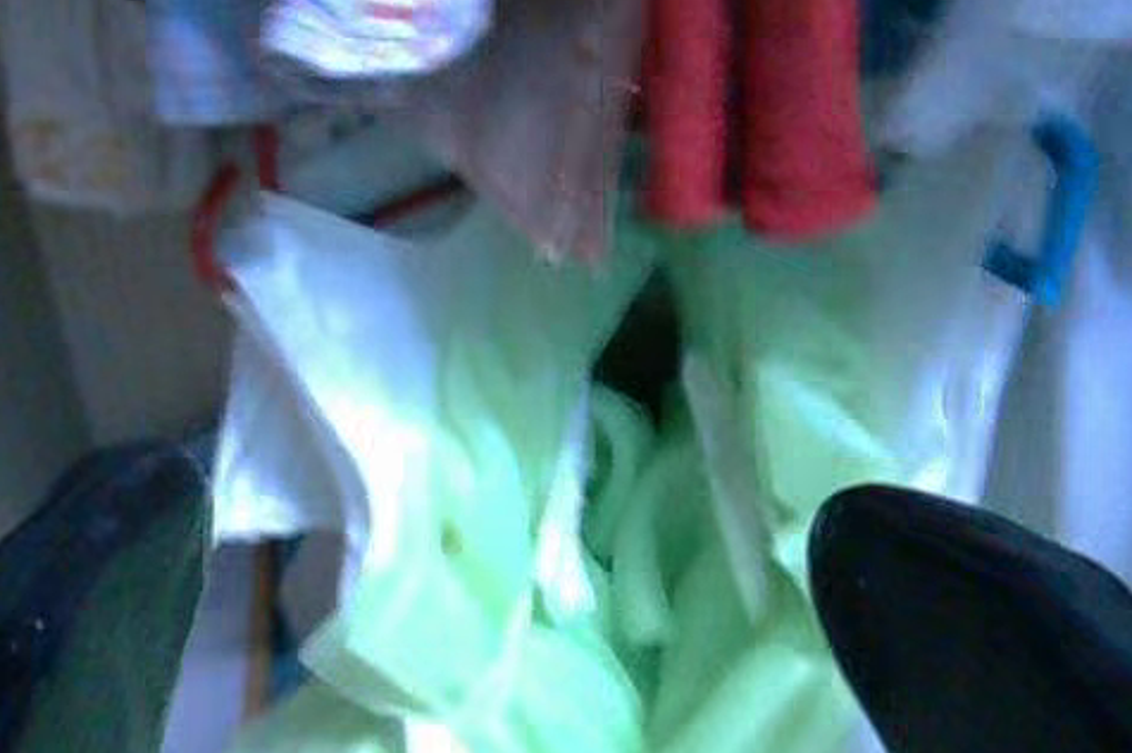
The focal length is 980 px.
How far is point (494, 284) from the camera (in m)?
0.40
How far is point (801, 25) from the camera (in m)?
0.20
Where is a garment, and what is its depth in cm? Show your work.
Location: (754, 125)
Edges: (649, 61), (856, 61)
Span in the image = 856 - 649 = 207 px
Actual span ≈ 4.4 cm
Depth = focal length × actual span / span in the image = 980 × 4.4 / 207 = 20.8 cm
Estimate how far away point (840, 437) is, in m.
0.36
